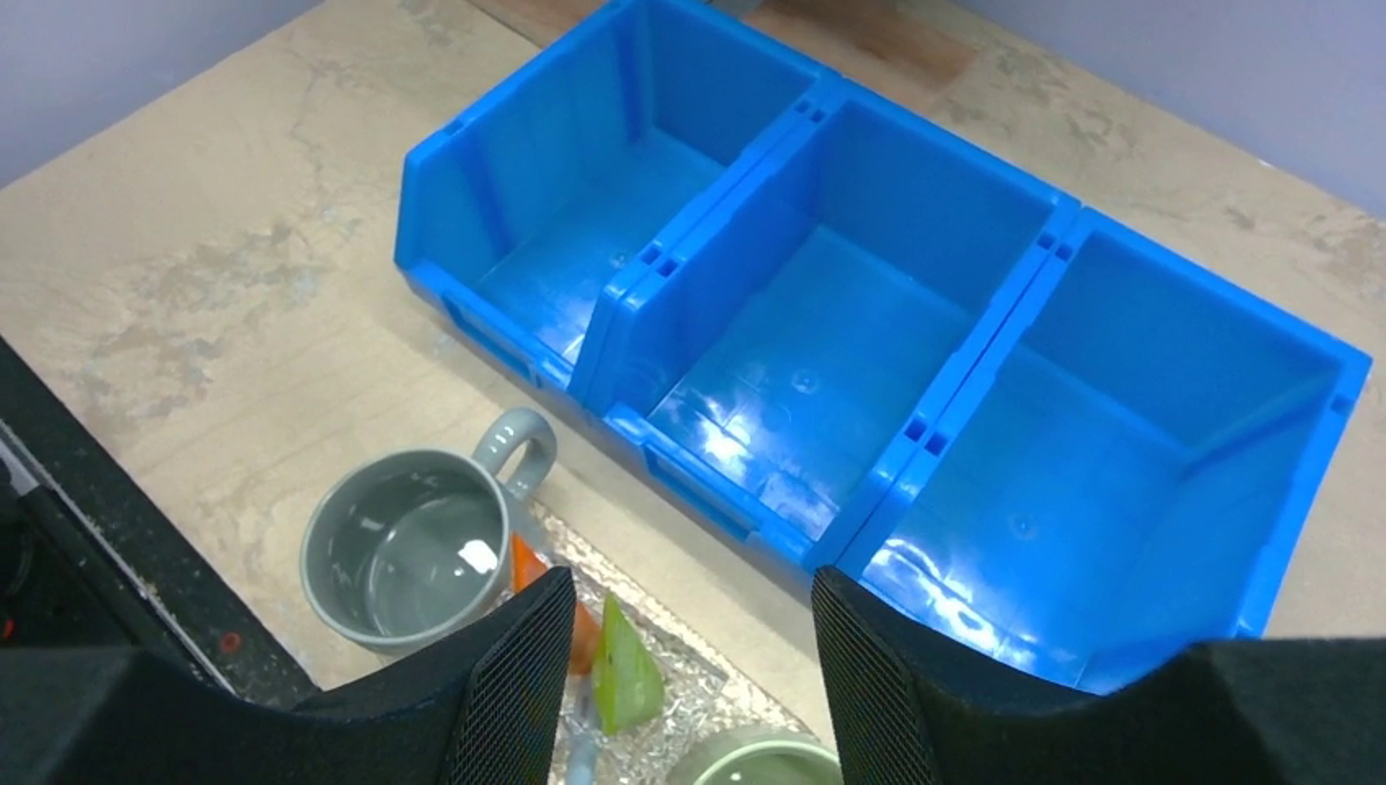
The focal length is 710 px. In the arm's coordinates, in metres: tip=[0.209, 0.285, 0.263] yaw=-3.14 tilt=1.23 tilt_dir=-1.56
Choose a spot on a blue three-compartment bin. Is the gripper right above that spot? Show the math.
Blue three-compartment bin: at (960, 399)
Where the gripper would land: (697, 700)
Error right in the image ≈ 0.119 m
Error up in the image ≈ 0.116 m
Image right, in the arm's axes = (cos(yaw), sin(yaw)) = (cos(-3.14), sin(-3.14)) = (-1.000, -0.002)
Image up, in the arm's axes = (-sin(yaw), cos(yaw)) = (0.002, -1.000)
Move = error right × image right + error up × image up = 0.119 × (-1.000, -0.002) + 0.116 × (0.002, -1.000) = (-0.119, -0.116) m
New position = tip + move = (0.209, 0.285) + (-0.119, -0.116) = (0.090, 0.169) m
Length of the move = √((-0.119)² + (-0.116)²) = 0.166 m
Lined up (within 0.02 m)? 0.166 ≥ 0.02, so no
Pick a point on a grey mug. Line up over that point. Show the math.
Grey mug: at (415, 519)
Where the gripper would land: (697, 700)
Error right in the image ≈ -0.155 m
Error up in the image ≈ 0.091 m
Image right, in the arm's axes = (cos(yaw), sin(yaw)) = (cos(-3.14), sin(-3.14)) = (-1.000, -0.002)
Image up, in the arm's axes = (-sin(yaw), cos(yaw)) = (0.002, -1.000)
Move = error right × image right + error up × image up = -0.155 × (-1.000, -0.002) + 0.091 × (0.002, -1.000) = (0.155, -0.091) m
New position = tip + move = (0.209, 0.285) + (0.155, -0.091) = (0.364, 0.194) m
Length of the move = √(0.155² + (-0.091)²) = 0.180 m
Lined up before the move (within 0.02 m)? 0.180 ≥ 0.02, so no
